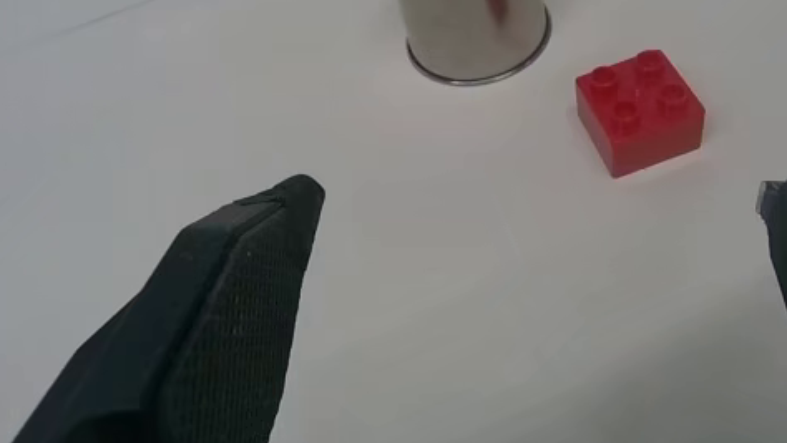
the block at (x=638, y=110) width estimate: 3.5 cm
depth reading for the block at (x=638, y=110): 19.8 cm
